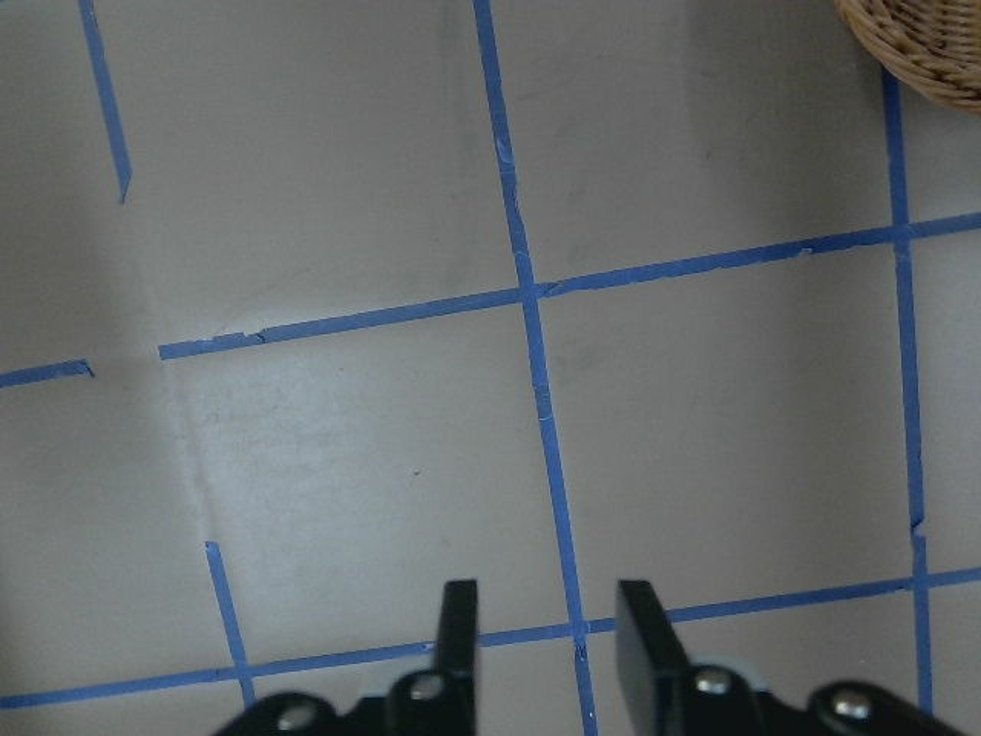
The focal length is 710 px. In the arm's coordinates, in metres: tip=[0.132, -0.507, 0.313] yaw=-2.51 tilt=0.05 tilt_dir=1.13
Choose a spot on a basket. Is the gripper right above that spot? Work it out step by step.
Basket: at (925, 26)
Where the gripper would land: (536, 399)
Error right in the image ~ 0.231 m
Error up in the image ~ 0.225 m
Image right, in the arm's axes = (cos(yaw), sin(yaw)) = (cos(-2.51), sin(-2.51)) = (-0.807, -0.590)
Image up, in the arm's axes = (-sin(yaw), cos(yaw)) = (0.590, -0.807)
Move = error right * image right + error up * image up = 0.231 * (-0.807, -0.590) + 0.225 * (0.590, -0.807) = (-0.054, -0.318) m
New position = tip + move = (0.132, -0.507) + (-0.054, -0.318) = (0.078, -0.825) m
Distance to move = sqrt((-0.054)**2 + (-0.318)**2) = 0.323 m
Lined up (within 0.02 m)? 0.323 >= 0.02, so no
